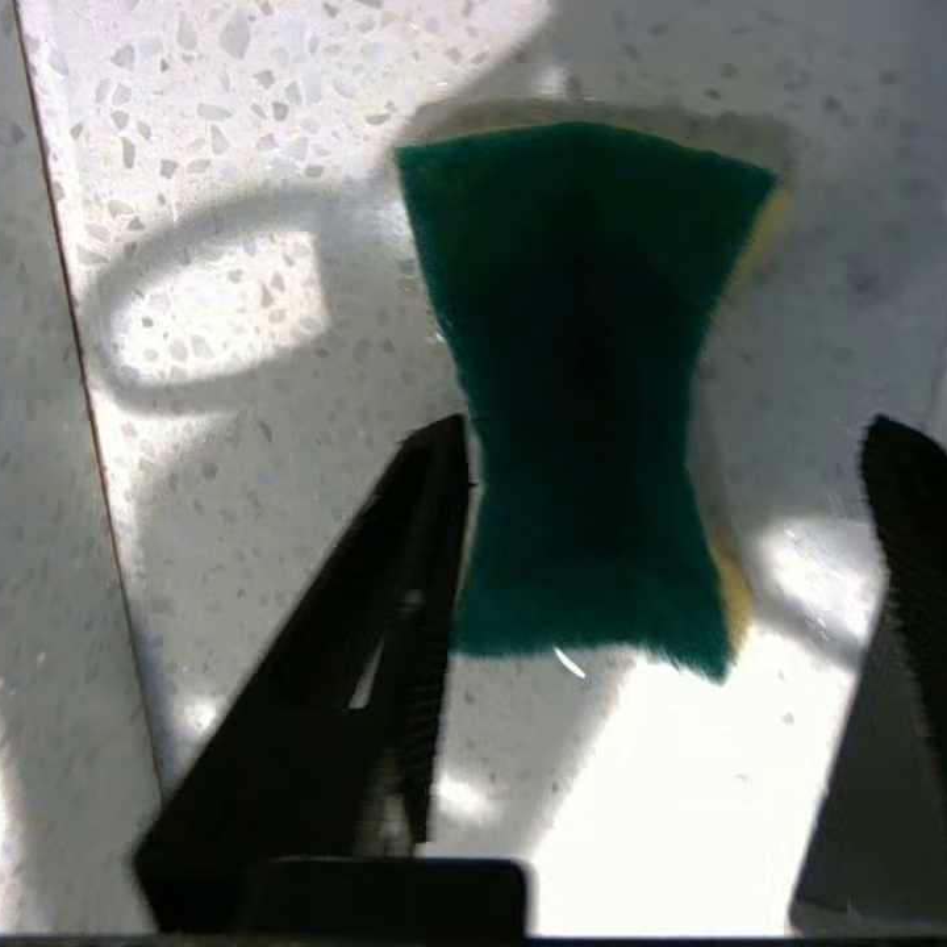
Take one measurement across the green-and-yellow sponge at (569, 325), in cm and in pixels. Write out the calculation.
Real size ≈ 9.2 cm
Endpoints: (539, 653), (589, 123)
Size in pixels = √((589 − 539)² + (653 − 123)²) = 532 px
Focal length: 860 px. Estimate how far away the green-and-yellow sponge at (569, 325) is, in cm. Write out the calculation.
Depth = focal length × real size ÷ size in pixels = 860 × 9.2 ÷ 532 = 14.9 cm
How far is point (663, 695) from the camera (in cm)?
18.3
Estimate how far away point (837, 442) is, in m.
0.15
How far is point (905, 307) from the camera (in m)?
0.14
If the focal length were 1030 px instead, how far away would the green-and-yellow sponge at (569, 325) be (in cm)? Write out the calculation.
Depth = focal length × real size ÷ size in pixels = 1030 × 9.2 ÷ 532 = 17.8 cm
